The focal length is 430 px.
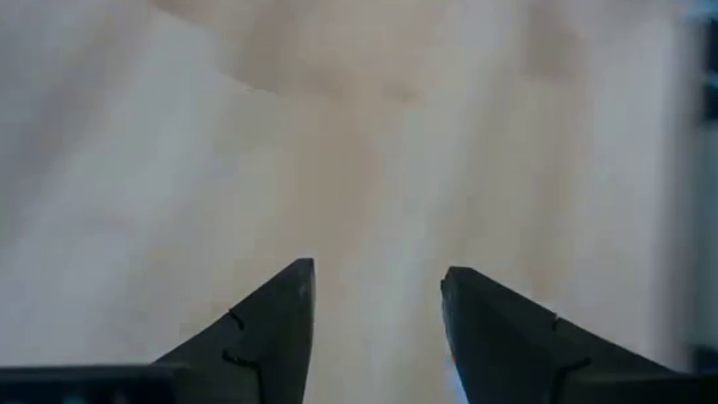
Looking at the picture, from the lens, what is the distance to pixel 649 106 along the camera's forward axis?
26.8 centimetres

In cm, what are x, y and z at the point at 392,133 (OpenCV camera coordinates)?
(1.7, -3.5, 22.4)

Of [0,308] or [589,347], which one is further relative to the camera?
[0,308]

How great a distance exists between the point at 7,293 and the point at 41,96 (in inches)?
3.52

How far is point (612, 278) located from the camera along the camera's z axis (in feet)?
0.738

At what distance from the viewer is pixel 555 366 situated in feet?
0.202

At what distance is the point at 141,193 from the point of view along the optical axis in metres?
0.187

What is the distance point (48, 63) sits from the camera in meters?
0.197

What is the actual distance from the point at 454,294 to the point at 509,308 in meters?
0.018

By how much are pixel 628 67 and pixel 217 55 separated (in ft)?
0.814

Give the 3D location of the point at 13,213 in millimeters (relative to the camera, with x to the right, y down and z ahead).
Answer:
(-145, 5, 173)

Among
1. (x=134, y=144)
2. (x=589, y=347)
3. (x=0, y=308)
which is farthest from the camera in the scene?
(x=134, y=144)

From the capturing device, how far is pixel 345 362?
0.184m

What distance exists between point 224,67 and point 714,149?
29.3 cm

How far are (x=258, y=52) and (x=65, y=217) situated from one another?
12.0cm

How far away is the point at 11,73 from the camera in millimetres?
191

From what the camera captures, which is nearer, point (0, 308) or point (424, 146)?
point (0, 308)

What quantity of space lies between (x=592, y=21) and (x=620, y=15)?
0.081ft

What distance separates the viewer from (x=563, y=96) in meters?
0.256

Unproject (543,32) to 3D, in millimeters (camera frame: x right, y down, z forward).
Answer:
(113, -104, 268)

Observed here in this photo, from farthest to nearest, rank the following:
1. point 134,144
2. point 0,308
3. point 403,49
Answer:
point 403,49
point 134,144
point 0,308

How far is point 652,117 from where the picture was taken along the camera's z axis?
26.6cm
